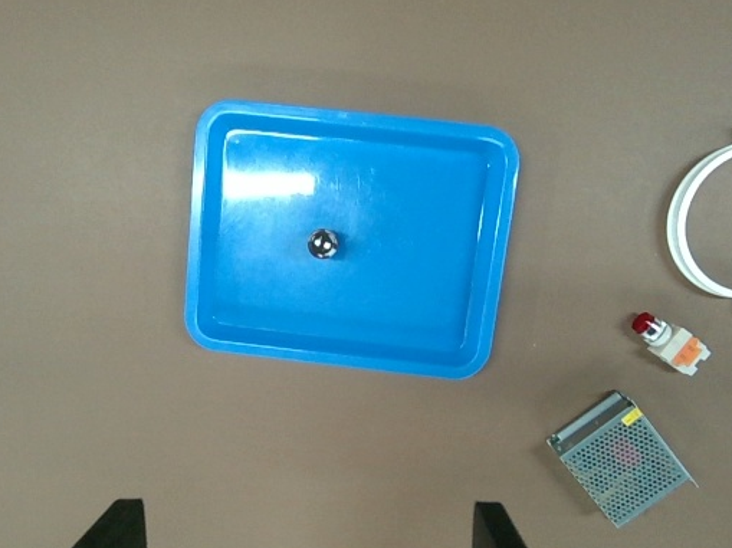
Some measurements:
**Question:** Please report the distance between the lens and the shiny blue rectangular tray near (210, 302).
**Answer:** 62.0 cm

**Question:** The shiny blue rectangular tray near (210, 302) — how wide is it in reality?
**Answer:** 33.4 cm

